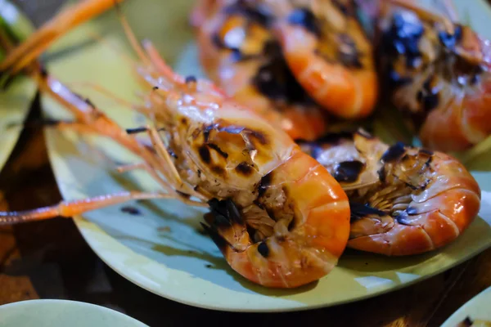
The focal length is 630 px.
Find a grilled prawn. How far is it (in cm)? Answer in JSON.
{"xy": [399, 192], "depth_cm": 29.9}
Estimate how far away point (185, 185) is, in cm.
30.9
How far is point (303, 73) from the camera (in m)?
0.346
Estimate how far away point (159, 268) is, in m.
0.291
